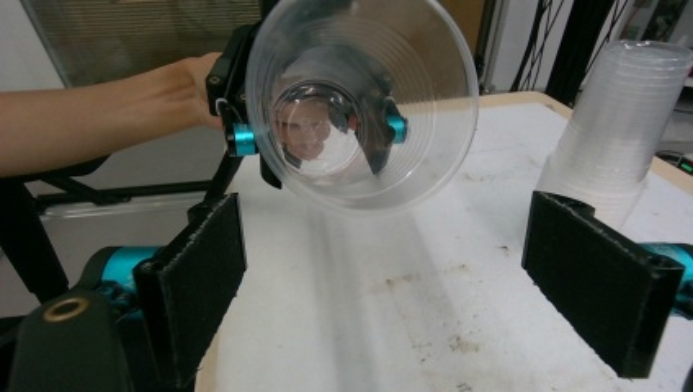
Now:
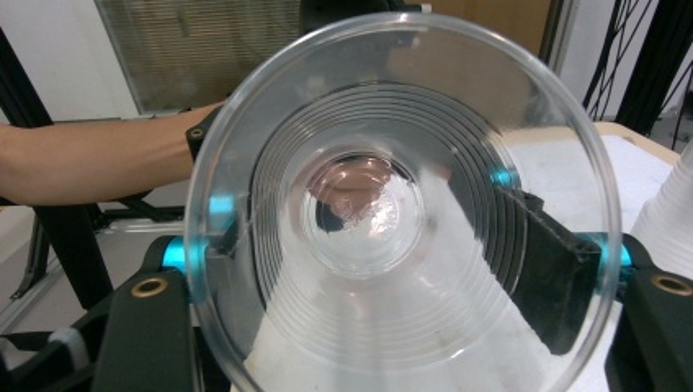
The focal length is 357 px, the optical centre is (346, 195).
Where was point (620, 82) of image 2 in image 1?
[548, 55]
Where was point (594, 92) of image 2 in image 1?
[526, 64]
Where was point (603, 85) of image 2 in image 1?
[534, 58]
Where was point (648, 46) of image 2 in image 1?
[570, 22]
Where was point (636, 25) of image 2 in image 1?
[561, 2]
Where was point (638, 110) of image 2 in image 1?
[563, 82]
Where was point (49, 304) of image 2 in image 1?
out of view
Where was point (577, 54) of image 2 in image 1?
[513, 28]
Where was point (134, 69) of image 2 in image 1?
[56, 39]
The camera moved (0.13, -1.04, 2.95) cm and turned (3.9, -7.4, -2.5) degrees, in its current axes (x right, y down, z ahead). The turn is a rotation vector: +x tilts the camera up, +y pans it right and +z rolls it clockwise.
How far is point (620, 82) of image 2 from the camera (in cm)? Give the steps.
Match in image 1: (548, 55)
Lens distortion: small
Without the rotation = (548, 55) rotated by (-3.9, 7.4, 2.5) degrees = (614, 82)
Parallax in x = 614 - 620 = -6 px, too small to triangulate
Depth: about 132.5 cm
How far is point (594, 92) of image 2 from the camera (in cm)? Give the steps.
Match in image 1: (526, 64)
Lens distortion: small
Without the rotation = (526, 64) rotated by (-3.9, 7.4, 2.5) degrees = (589, 91)
Parallax in x = 589 - 594 = -5 px, too small to triangulate
Depth: about 116.5 cm
